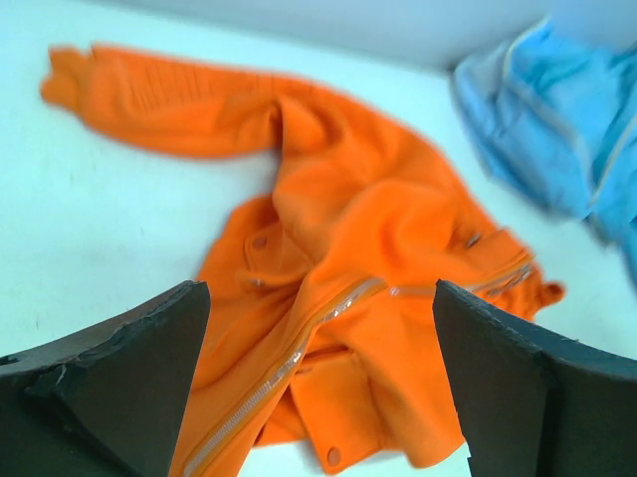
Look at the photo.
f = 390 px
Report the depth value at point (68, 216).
~0.403 metres

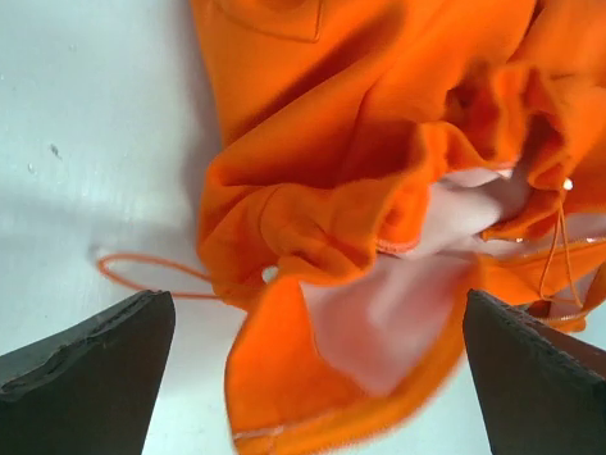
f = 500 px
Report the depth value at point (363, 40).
~0.238 metres

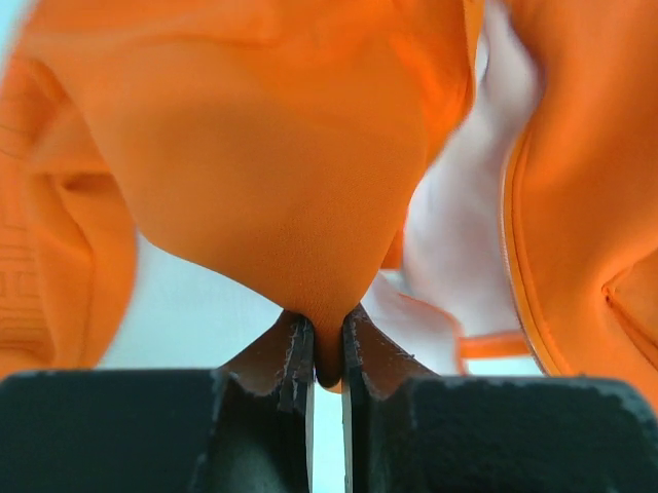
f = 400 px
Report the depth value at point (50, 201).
~0.319 metres

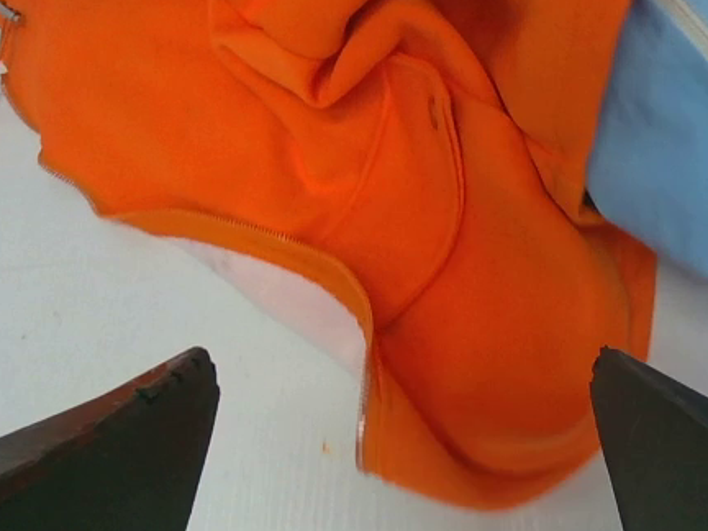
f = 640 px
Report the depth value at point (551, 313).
~0.270 metres

